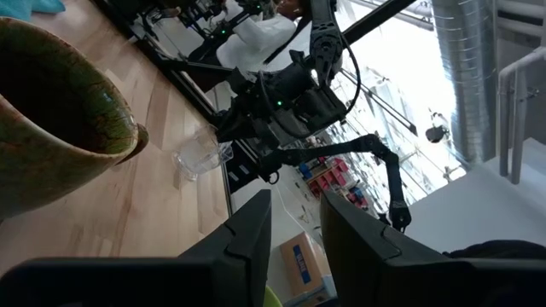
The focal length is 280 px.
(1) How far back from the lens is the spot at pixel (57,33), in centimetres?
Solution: 40.8 centimetres.
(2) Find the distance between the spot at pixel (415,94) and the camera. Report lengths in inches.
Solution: 166.6 inches.
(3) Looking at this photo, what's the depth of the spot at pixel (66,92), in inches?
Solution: 8.3 inches.
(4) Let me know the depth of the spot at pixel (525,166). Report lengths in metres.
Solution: 2.864 metres.
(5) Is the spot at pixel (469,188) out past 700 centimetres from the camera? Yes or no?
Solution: No.
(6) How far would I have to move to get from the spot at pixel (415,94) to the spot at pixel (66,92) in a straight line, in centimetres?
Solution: 472.7 centimetres.
